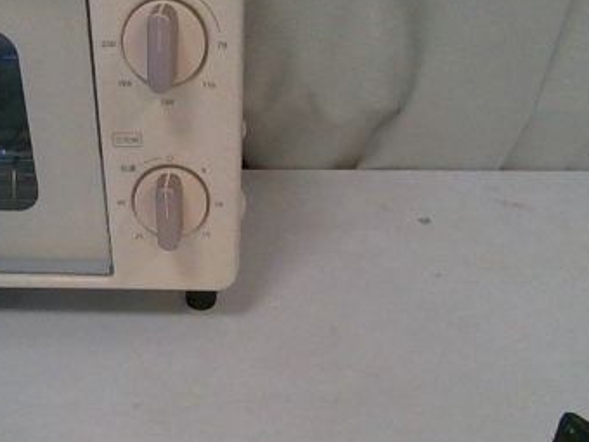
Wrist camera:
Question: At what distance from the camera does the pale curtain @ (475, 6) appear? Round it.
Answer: It's roughly 50 cm from the lens.

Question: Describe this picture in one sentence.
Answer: A cream-coloured toaster oven with two dials stands on a white surface in front of pale draped fabric.

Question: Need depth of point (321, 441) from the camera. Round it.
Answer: Roughly 30 cm.

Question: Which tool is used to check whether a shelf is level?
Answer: A spirit level

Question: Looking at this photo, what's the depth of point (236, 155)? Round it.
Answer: Maybe 32 cm.

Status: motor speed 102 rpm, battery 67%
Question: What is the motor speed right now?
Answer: The motor speed is 102 rpm.

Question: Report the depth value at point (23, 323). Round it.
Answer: The depth is 36 cm.

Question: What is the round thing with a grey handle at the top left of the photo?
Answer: A control knob

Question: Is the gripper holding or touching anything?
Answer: No, it doesn't appear to be holding or touching anything in view.

